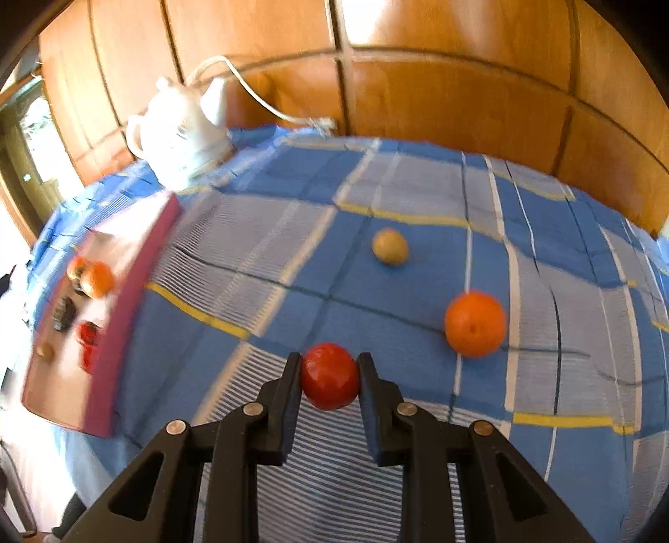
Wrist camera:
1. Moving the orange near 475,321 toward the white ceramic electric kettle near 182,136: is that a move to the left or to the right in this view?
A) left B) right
A
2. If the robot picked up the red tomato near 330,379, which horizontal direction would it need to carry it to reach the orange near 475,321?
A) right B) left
A
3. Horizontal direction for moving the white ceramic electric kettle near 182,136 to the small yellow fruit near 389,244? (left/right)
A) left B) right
B
